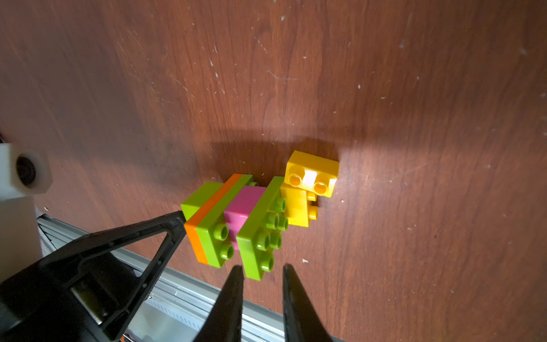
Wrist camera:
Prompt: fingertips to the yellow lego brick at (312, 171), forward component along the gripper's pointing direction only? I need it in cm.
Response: approximately 4.2 cm

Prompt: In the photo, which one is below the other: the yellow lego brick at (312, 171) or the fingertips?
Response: the fingertips

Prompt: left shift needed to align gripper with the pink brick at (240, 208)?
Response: yes

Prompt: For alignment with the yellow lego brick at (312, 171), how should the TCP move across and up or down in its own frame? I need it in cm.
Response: 2.8 cm to the right / 3.3 cm up

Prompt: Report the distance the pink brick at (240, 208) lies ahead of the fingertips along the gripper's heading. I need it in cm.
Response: approximately 3.9 cm

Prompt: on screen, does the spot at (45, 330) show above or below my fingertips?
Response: below

